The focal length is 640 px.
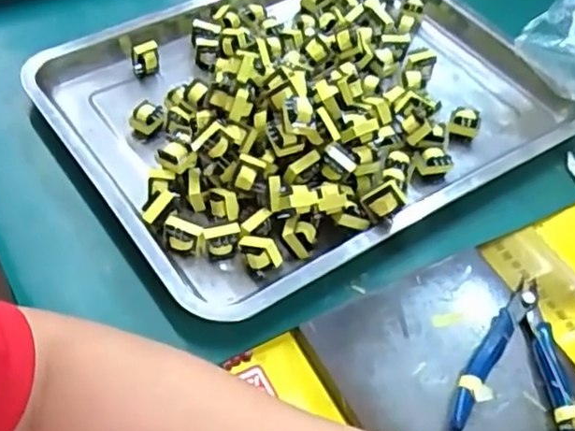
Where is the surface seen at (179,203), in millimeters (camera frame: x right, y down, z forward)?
(-78, -9, 454)

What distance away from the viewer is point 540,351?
416mm

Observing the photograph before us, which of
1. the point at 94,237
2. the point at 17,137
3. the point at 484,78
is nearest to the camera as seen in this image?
the point at 94,237

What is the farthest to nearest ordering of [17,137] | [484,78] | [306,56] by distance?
[484,78], [306,56], [17,137]

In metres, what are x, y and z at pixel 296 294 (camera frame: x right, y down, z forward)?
(0.005, 0.051, 0.409)

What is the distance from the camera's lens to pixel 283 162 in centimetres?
45.4

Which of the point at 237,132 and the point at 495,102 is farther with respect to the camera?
the point at 495,102

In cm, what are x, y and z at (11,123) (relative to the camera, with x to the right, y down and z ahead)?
(-22.0, -7.3, 49.3)

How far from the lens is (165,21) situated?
1.859 ft

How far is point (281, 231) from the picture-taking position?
43.0cm

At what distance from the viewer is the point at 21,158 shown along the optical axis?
457 millimetres

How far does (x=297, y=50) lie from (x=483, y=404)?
1.028ft

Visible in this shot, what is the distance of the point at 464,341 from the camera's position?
0.413m

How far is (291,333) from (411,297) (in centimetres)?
8.2

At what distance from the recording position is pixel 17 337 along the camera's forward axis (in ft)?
0.958

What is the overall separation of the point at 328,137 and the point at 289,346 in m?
0.144

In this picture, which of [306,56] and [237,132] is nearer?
[237,132]

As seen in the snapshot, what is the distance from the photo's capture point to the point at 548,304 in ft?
1.507

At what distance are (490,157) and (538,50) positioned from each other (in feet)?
0.282

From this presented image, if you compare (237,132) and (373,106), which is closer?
(237,132)

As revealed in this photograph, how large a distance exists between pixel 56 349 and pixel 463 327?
9.88 inches

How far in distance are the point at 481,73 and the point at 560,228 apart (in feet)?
0.558

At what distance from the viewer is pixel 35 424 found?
297 mm
